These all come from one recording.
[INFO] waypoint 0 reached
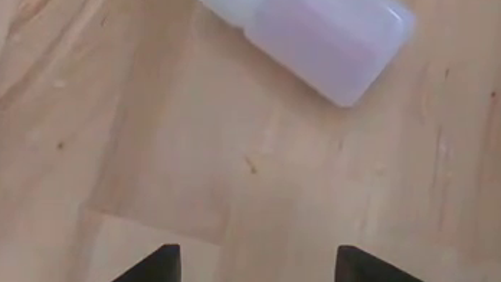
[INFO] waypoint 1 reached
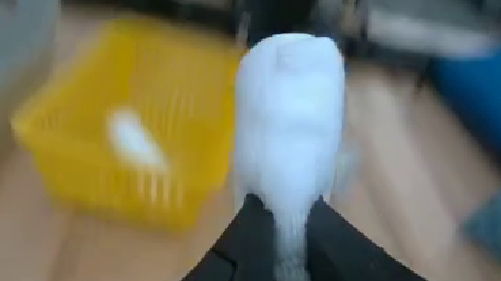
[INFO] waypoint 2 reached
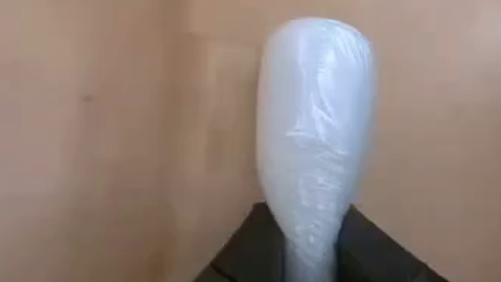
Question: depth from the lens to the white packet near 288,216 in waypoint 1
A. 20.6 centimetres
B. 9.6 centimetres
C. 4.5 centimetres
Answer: B

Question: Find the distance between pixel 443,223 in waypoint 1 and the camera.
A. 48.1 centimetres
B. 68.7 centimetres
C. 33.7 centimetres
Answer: C

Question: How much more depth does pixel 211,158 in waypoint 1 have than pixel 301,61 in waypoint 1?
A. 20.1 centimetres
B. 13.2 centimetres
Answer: A

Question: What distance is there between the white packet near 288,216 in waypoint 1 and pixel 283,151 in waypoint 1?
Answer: 1.5 centimetres

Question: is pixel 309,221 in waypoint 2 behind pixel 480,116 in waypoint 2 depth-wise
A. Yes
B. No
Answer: B

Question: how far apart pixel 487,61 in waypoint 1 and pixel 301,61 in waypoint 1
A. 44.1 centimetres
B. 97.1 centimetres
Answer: A

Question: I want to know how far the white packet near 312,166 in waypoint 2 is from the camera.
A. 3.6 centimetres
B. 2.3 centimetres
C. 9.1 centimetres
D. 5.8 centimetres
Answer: C

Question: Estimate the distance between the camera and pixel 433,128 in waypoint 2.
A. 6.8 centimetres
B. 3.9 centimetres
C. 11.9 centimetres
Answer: C

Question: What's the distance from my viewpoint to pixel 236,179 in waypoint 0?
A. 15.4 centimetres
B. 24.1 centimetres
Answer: A

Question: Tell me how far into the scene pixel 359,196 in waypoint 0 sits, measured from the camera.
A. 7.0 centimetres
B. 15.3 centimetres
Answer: B

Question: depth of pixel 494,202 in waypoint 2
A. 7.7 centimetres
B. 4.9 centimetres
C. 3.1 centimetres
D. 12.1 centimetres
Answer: D

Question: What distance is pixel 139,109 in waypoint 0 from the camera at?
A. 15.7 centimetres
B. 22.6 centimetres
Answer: A

